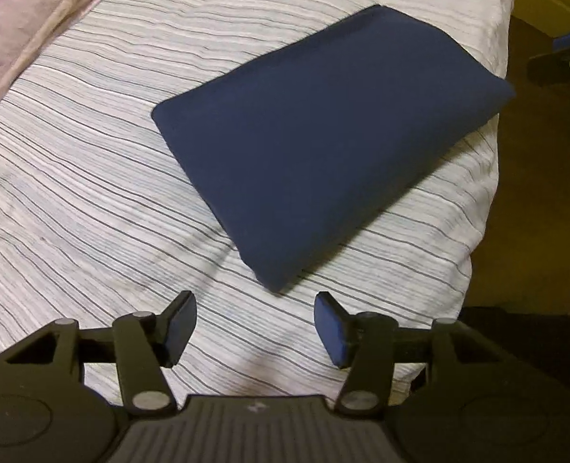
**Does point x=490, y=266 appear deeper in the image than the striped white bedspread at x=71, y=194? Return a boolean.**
True

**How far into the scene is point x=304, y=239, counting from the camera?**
Somewhere near 33.7 cm.

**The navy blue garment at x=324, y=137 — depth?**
37.2 cm from the camera.

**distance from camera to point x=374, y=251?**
33.5 cm or so.

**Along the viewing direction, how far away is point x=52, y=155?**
Maybe 39.4 cm.

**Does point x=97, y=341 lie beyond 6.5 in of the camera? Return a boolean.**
False

